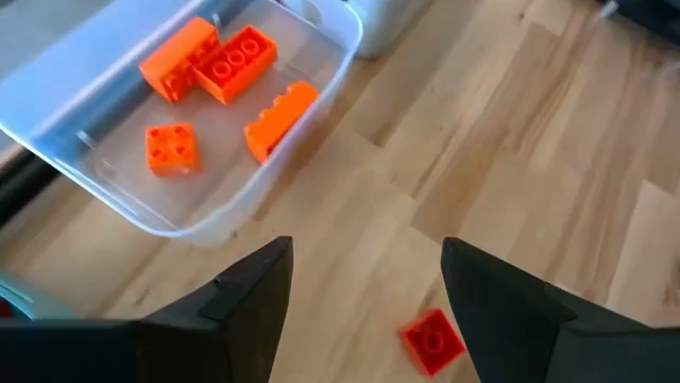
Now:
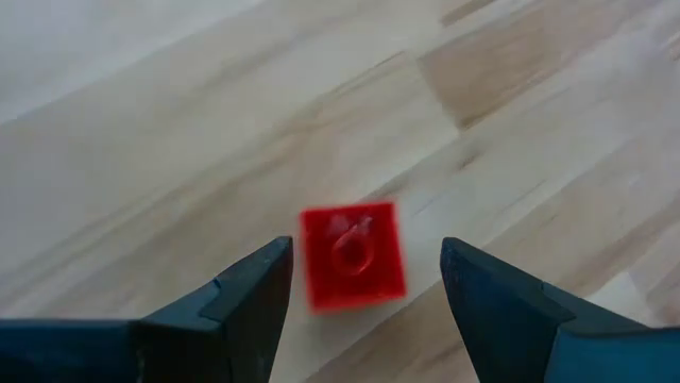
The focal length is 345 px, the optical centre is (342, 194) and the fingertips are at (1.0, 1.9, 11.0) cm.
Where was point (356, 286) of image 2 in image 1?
[440, 362]
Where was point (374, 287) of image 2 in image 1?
[447, 359]
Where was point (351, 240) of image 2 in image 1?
[430, 335]
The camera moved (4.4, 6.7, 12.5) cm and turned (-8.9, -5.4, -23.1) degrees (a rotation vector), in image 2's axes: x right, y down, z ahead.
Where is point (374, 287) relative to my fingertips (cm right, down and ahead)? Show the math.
Match in image 1: (447, 359)
Lens distortion: small
Without the rotation = (447, 359) rotated by (8.9, 5.4, 23.1) degrees = (414, 334)
Parallax in y = 334 - 287 = 47 px
Pixels from centre = 334 - 194 = 140 px
Depth = (focal length * move down - pixels from centre * move ahead) / parallax = (345 * 6.7 - 140 * 12.5) / 47 = (2311.5 - 1750) / 47 = 561.5 / 47 = 11.9 cm
Right of the camera = (x - centre x) * depth / focal length = (374 - 342) * 11.9 / 345 = 1.1 cm
Down from the camera = (y - centre y) * depth / focal length = (287 - 194) * 11.9 / 345 = 3.2 cm
Offset = (right, down, depth) - fingertips = (1.1, 3.2, 11.9) - (1.0, 1.9, 11.0) = (0.1, 1.3, 0.9) cm
Between the fingers? maybe
